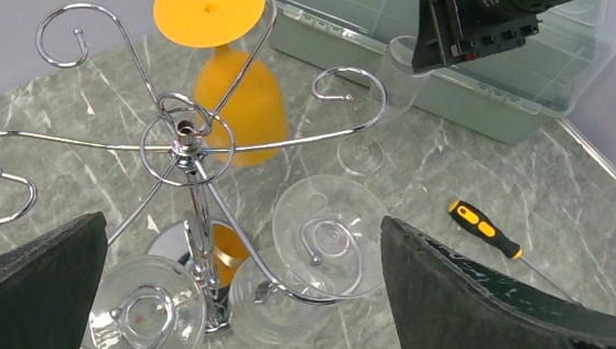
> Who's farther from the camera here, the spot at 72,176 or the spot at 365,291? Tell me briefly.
The spot at 72,176 is further.
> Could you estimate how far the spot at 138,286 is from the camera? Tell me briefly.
It's 22.9 cm away.
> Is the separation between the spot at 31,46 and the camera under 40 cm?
No
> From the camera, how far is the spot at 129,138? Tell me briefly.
Close to 63.1 cm.
